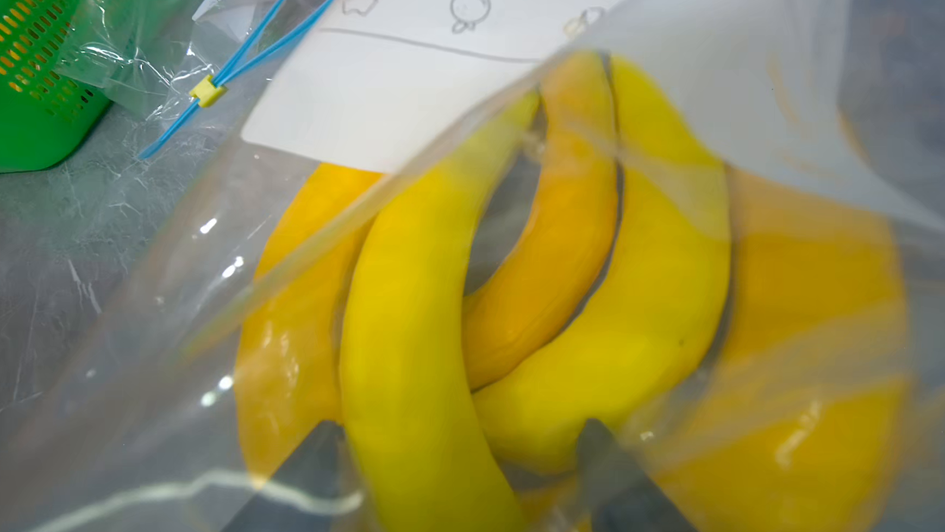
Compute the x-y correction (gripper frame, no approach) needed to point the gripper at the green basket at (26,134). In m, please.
left 0.351 metres and up 0.022 metres
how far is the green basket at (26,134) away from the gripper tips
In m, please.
0.421 metres
